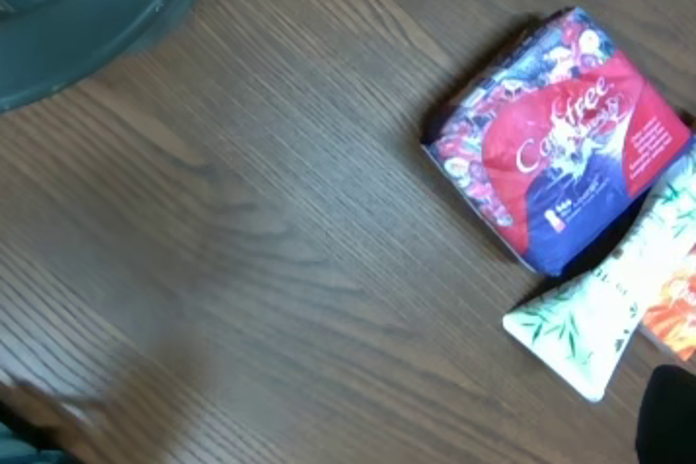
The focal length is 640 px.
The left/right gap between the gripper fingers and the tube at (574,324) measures 0.176 metres to the right.
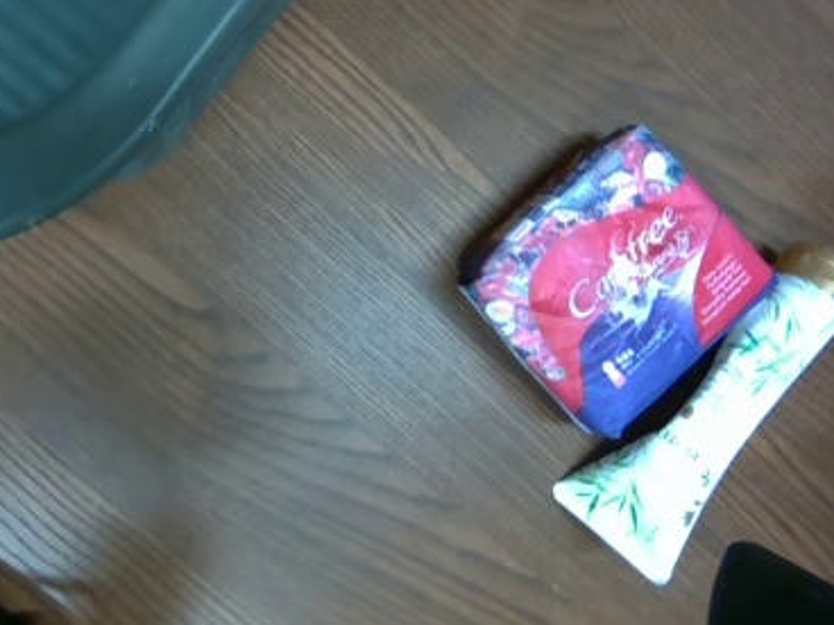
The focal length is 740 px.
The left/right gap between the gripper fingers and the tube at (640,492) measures 0.178 metres to the right.
